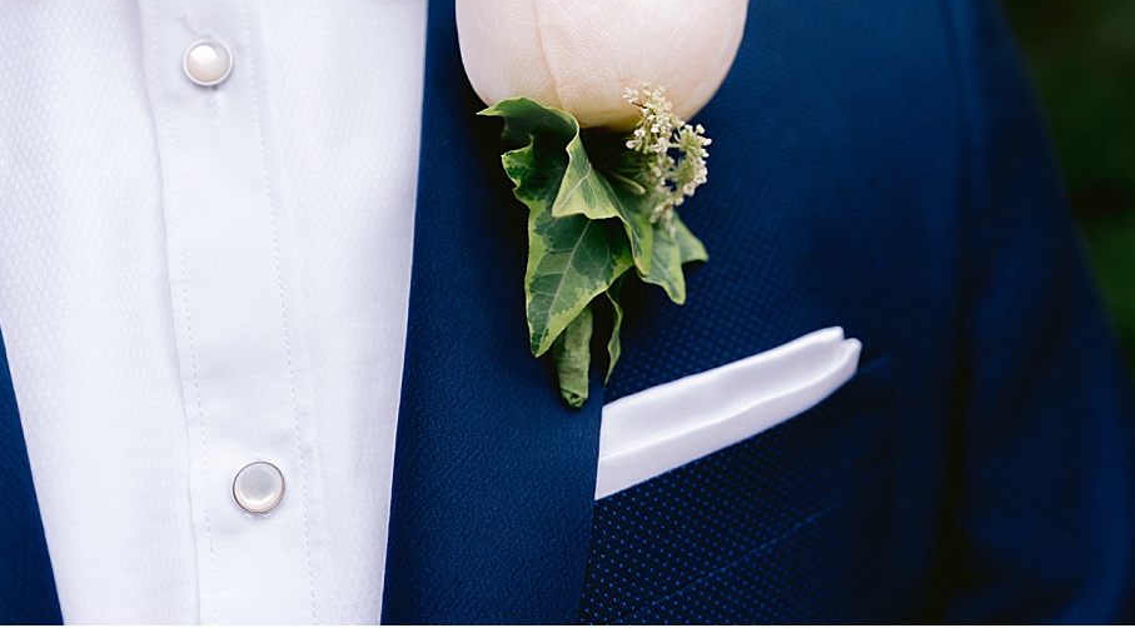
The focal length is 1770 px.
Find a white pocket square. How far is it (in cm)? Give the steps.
Position in the image: (717, 407)
Edges: (600, 458), (859, 347)
Apparent size = √((859 − 600)² + (458 − 347)²) = 282 px
True size ≈ 6.7 cm
Depth = focal length × true size / apparent size = 1770 × 6.7 / 282 = 42.1 cm
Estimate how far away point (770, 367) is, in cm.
43.5
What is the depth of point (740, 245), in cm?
44.1
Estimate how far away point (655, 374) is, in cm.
41.9
